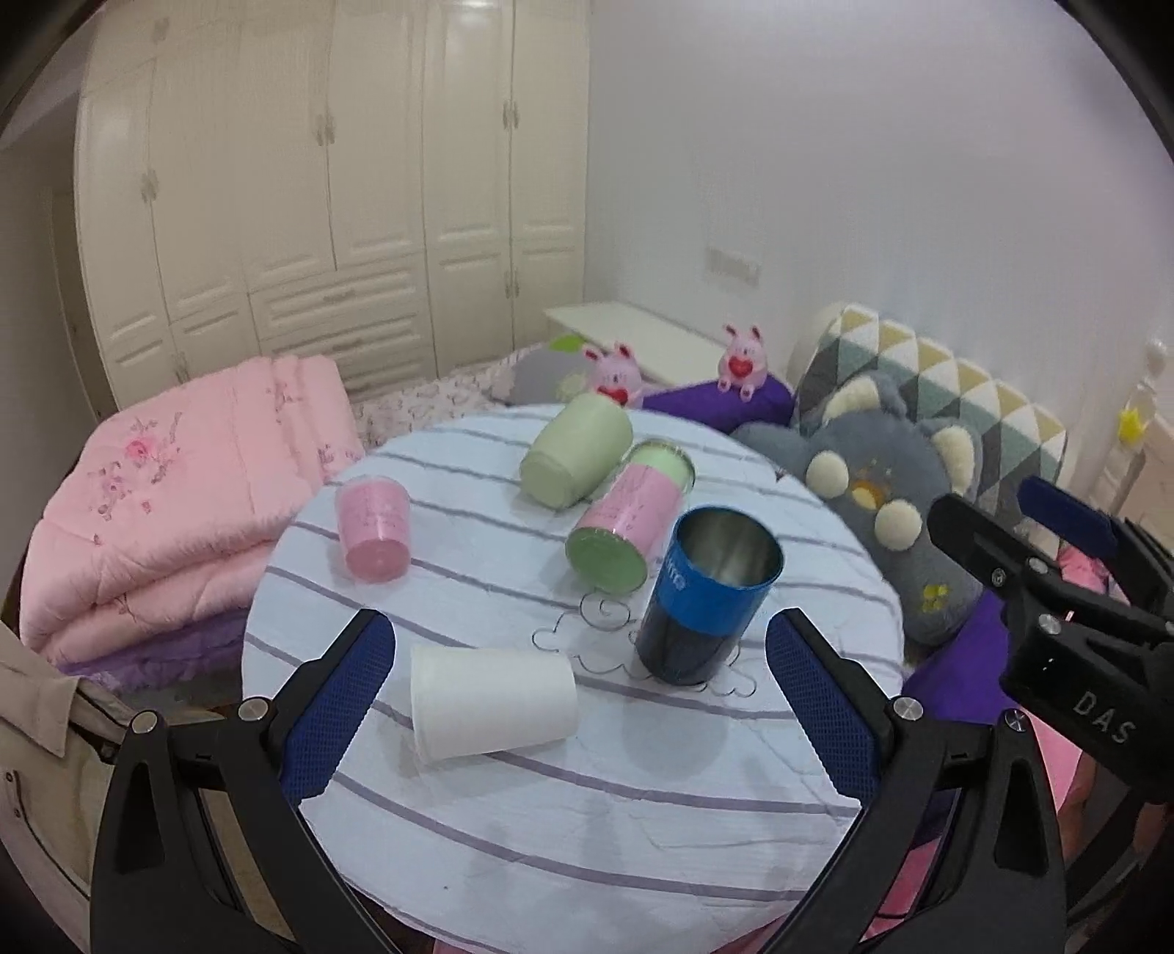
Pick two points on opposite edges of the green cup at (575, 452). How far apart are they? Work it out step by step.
True span ≈ 12.2 cm
Opposite edges: (531, 497), (621, 407)
Apparent span = √((621 − 531)² + (497 − 407)²) = 127 px
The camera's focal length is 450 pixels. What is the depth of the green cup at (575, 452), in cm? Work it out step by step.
Distance = focal length × true span / apparent span = 450 × 12.2 / 127 = 43.2 cm
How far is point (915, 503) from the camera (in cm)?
65.9
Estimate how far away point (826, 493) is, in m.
0.79
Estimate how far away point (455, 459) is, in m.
0.48
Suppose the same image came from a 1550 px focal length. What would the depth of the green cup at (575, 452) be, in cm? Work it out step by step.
Distance = focal length × true span / apparent span = 1550 × 12.2 / 127 = 148.9 cm
